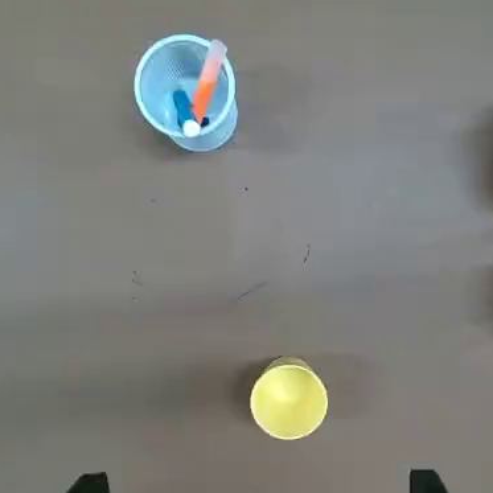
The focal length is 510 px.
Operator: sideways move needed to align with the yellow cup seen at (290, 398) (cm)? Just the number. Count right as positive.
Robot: +0.5
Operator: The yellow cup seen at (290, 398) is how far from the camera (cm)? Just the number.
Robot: 53.4
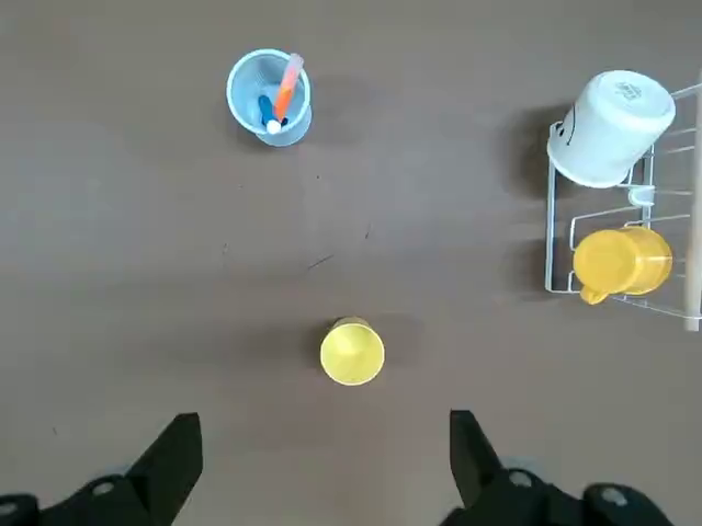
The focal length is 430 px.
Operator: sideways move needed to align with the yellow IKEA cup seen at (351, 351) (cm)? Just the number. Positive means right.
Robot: +0.6
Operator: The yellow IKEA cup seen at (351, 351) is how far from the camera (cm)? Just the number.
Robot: 53.4
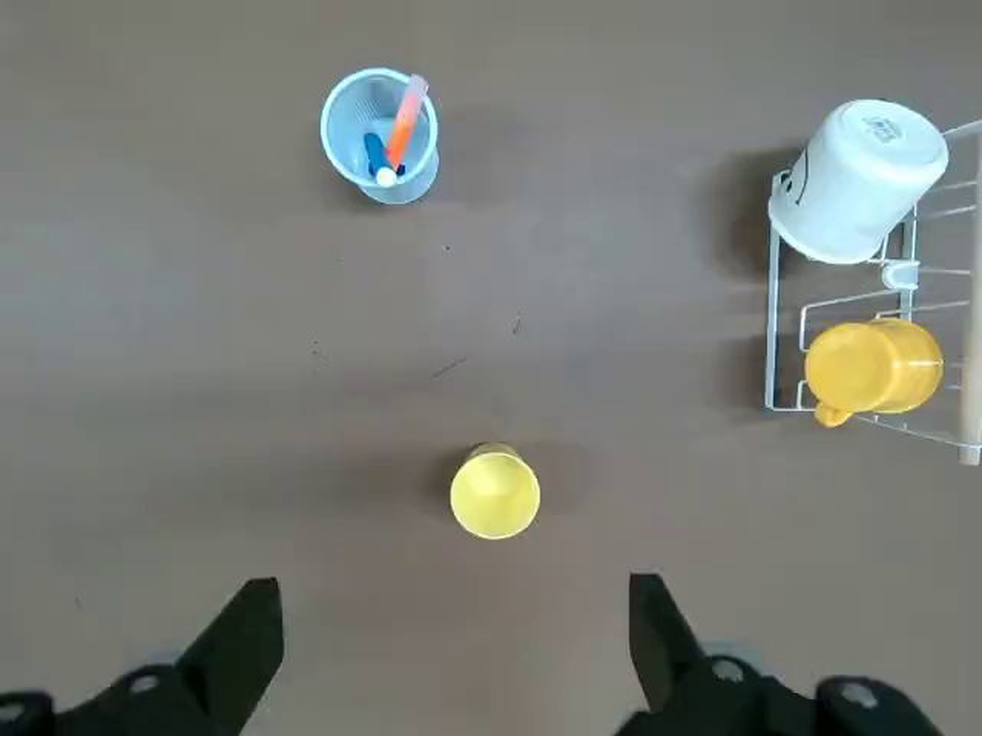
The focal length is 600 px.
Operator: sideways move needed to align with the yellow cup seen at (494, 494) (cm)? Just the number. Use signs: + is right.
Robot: +0.9
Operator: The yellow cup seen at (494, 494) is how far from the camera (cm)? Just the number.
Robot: 53.3
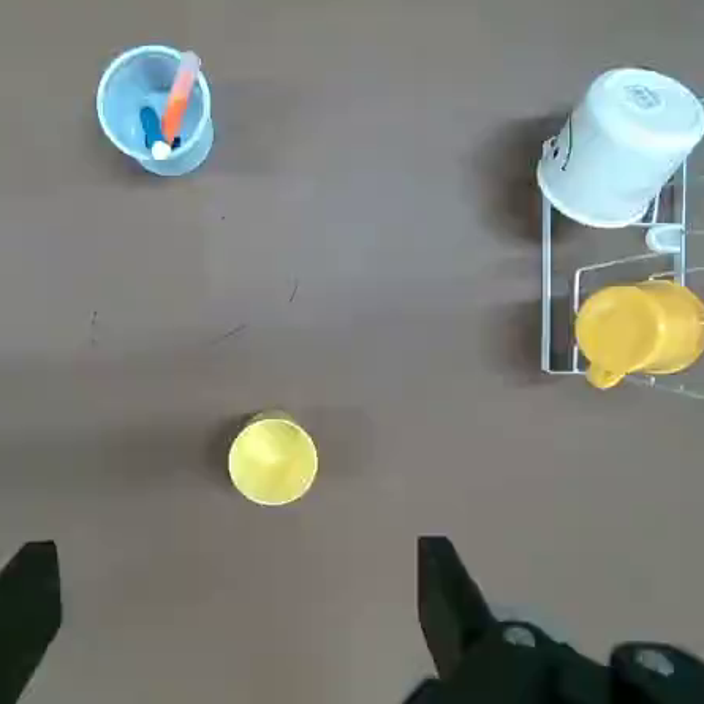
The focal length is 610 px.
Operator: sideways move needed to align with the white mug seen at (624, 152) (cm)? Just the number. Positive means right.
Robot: +25.7
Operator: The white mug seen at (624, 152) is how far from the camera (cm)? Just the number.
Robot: 43.7
